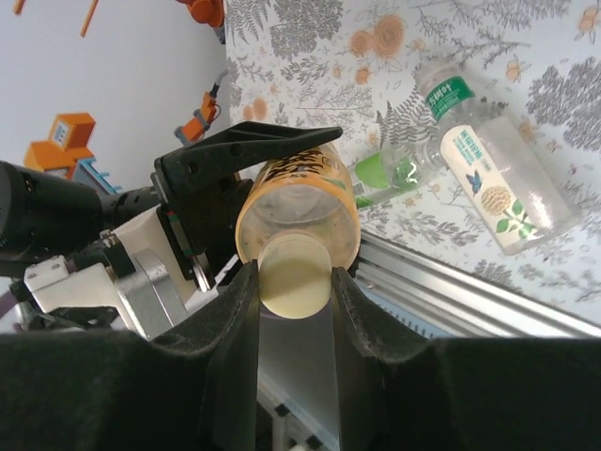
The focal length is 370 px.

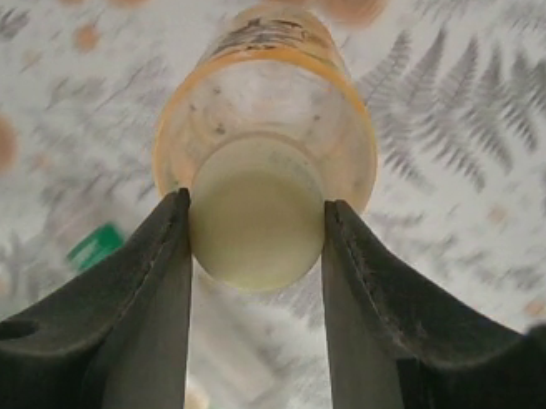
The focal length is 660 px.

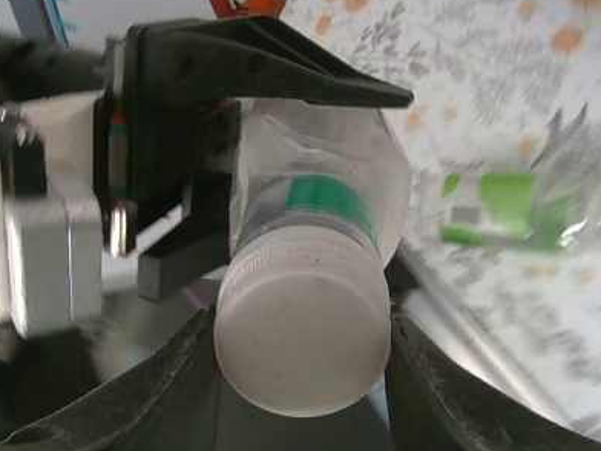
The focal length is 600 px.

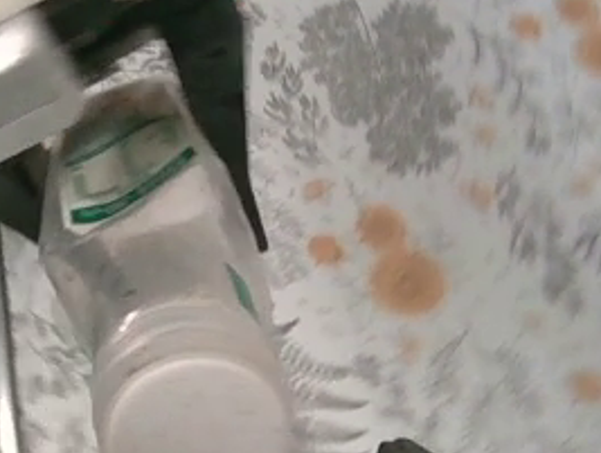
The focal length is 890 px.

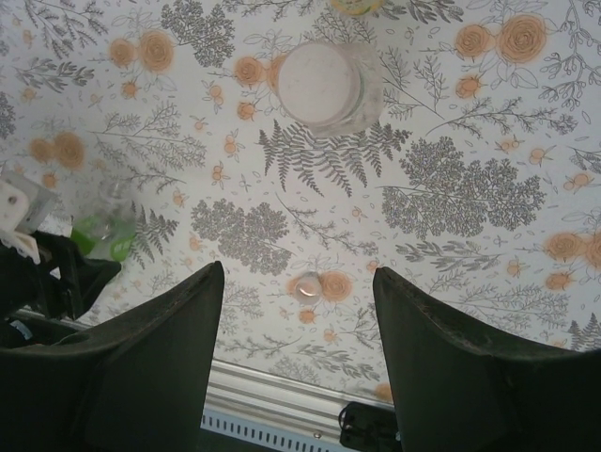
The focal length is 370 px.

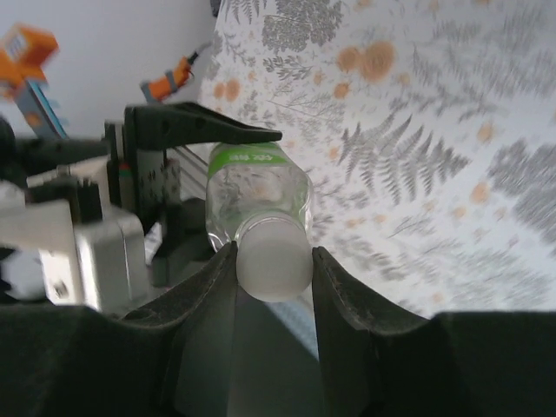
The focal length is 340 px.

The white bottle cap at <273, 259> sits 136 mm from the camera.
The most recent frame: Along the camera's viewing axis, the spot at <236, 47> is 593 mm out.
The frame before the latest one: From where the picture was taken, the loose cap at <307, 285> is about 435 mm away.
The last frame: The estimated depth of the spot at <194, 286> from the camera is 95 mm.
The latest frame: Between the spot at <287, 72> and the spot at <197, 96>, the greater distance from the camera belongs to the spot at <197, 96>.
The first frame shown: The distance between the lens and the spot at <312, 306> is 149 mm.
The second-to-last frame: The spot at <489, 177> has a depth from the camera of 365 mm.
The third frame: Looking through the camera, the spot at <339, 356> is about 131 mm away.
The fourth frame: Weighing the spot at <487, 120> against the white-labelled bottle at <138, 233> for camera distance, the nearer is the white-labelled bottle at <138, 233>.
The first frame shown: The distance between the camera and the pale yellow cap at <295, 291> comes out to 147 mm.
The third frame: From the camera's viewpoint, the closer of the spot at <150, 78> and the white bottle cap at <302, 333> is the white bottle cap at <302, 333>.
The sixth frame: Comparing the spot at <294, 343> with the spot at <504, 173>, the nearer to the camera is the spot at <504, 173>.
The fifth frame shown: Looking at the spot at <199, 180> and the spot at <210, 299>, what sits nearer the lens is the spot at <210, 299>.
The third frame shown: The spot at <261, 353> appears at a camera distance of 131 mm.
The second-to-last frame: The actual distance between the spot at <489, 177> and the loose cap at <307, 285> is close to 226 mm.
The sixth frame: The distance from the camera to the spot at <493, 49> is 322 mm.
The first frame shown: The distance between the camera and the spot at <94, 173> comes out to 660 mm.
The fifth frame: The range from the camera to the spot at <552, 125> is 339 mm.
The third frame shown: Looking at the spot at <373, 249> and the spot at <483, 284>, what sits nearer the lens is the spot at <373, 249>.
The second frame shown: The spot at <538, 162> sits 382 mm from the camera.
